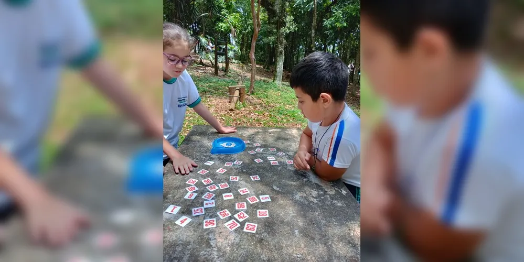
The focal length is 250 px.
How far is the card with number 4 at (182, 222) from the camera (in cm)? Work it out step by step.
Opposite edges: (174, 222), (191, 219)
Physical size ≈ 8.0 cm
Size in the image = √((191 − 174)² + (222 − 219)²) = 17 px
Depth = focal length × physical size ÷ size in the image = 250 × 8.0 ÷ 17 = 117.6 cm
